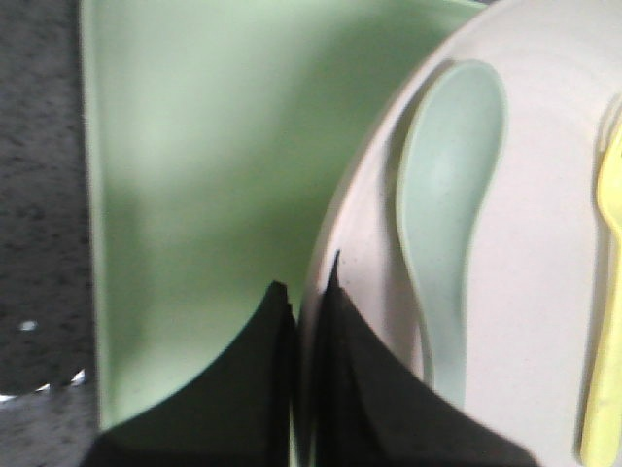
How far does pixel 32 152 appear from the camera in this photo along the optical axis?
0.147m

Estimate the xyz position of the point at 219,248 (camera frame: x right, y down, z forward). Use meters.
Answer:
(-0.035, 0.014, 0.180)

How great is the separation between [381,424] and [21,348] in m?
0.125

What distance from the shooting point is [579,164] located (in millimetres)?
197

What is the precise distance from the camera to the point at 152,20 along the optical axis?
16.5cm

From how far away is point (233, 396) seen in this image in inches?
2.81

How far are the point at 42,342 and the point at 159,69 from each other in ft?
0.317

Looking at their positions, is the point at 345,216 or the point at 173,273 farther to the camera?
the point at 173,273

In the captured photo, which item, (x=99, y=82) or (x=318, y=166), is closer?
(x=99, y=82)

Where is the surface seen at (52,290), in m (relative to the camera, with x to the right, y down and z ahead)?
(-0.080, 0.024, 0.149)

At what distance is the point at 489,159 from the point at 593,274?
3.42 inches

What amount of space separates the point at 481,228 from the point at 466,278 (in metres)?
0.019

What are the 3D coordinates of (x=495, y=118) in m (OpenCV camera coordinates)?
(0.065, -0.033, 0.169)

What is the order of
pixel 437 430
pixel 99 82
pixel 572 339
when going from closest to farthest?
1. pixel 437 430
2. pixel 99 82
3. pixel 572 339

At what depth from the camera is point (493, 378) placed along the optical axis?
0.616 ft

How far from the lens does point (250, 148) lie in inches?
7.43

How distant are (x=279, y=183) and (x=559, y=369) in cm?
14.5

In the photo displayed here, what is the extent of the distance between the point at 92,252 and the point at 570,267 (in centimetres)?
18.8

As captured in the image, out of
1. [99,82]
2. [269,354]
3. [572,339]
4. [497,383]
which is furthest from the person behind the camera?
[572,339]

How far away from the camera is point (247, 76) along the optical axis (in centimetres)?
18.8

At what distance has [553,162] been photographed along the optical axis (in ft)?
0.623

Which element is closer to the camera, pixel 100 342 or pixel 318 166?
pixel 100 342

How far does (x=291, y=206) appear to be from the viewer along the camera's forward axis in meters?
0.199
